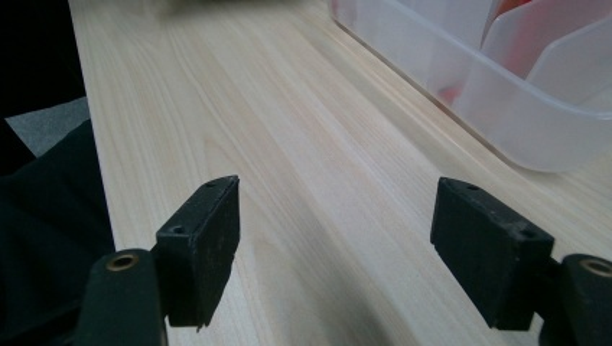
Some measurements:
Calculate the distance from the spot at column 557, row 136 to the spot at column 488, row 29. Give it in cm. Best guess: 5.9 cm.
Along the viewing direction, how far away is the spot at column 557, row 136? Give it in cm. The depth is 12.7 cm.
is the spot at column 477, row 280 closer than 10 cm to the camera yes
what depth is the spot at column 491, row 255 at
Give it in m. 0.072 m.
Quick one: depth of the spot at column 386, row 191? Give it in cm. Somewhere near 16.5 cm.
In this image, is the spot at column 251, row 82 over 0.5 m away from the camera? no
